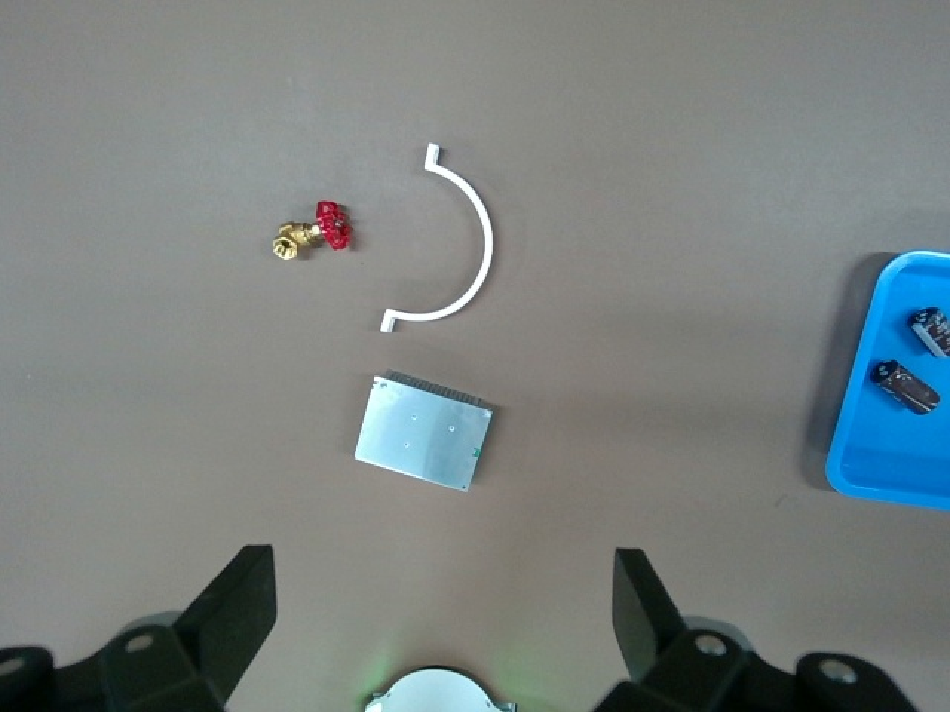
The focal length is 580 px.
(1) Would moving the curved white plastic bracket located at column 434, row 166 rightward in the camera view bring it horizontally closer to the dark cylindrical capacitor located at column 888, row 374?
Solution: yes
(2) With zero at the image's left edge, would a horizontal ruler reading at the dark cylindrical capacitor exceed one at the curved white plastic bracket?
Solution: yes
(3) Once the picture is rotated 180 degrees, which would have the smaller top-origin y pixel value, the curved white plastic bracket or the dark cylindrical capacitor?
Solution: the dark cylindrical capacitor
